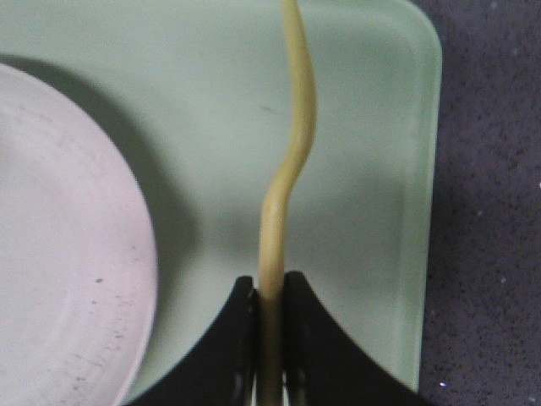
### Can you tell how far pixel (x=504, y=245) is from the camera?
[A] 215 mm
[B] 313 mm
[A] 215 mm

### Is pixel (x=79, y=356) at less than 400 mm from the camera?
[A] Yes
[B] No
[A] Yes

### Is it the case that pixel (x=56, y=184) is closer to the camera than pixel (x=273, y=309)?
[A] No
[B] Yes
[A] No

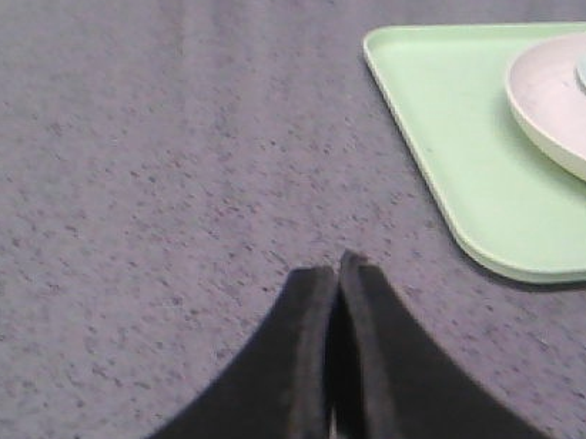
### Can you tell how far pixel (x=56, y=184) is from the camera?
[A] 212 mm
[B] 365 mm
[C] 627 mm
[B] 365 mm

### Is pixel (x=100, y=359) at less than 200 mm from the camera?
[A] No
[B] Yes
[A] No

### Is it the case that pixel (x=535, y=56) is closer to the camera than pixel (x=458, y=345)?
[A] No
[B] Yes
[A] No

